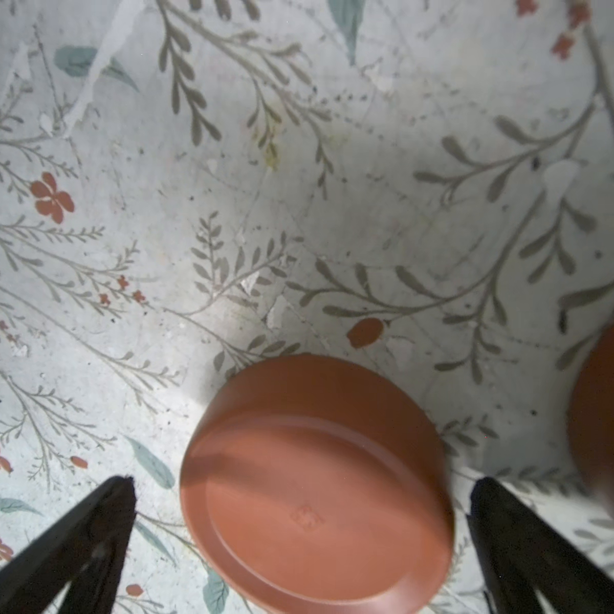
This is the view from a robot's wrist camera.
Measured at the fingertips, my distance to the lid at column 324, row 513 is 6 mm.
